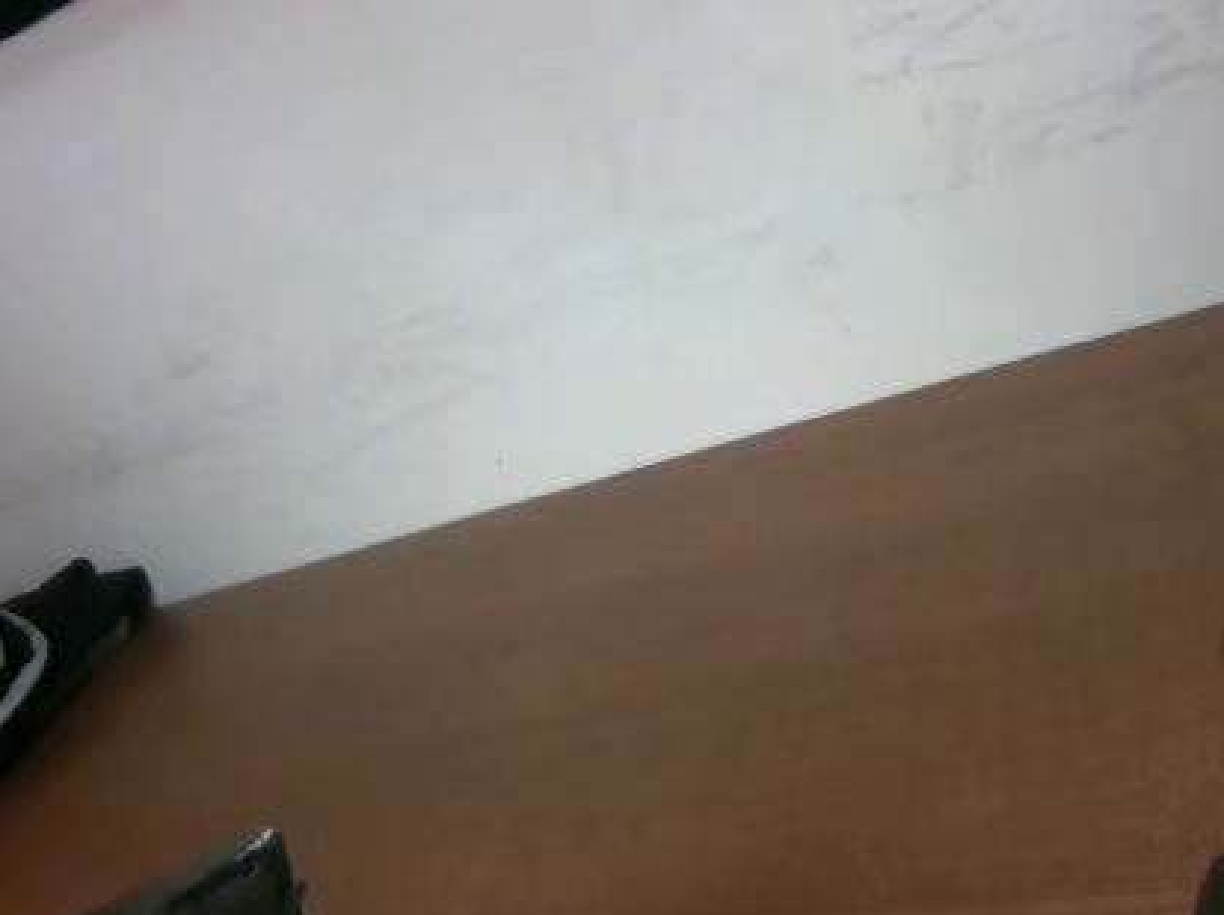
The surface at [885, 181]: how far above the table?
around 5.1 in
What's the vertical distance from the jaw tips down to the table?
around 6.9 in
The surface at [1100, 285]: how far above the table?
around 1.2 in
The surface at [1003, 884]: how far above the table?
around 0.0 in
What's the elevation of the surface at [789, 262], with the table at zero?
around 4.0 in
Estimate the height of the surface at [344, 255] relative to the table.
around 7.9 in
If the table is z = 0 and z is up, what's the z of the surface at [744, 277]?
around 4.0 in
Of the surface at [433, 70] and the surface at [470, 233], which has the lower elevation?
the surface at [470, 233]
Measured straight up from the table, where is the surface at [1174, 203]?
around 2.5 in
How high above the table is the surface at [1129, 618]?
around 0.0 in
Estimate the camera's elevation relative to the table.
around 9.7 in
